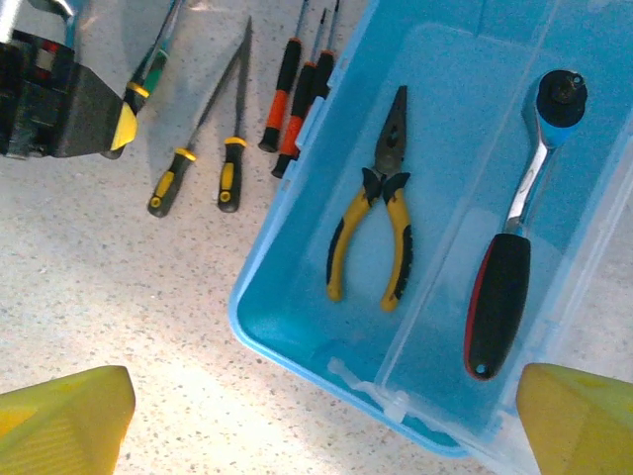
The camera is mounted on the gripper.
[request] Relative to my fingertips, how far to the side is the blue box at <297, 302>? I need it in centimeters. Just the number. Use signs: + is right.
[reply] -1.7
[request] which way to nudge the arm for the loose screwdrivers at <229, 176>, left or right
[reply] left
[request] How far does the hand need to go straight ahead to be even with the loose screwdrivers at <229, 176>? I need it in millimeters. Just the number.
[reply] 227
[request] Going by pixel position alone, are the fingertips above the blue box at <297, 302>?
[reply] no
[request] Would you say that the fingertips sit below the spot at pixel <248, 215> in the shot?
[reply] yes
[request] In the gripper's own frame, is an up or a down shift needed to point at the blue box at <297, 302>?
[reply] down
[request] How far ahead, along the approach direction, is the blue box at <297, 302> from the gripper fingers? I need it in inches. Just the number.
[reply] 6.5
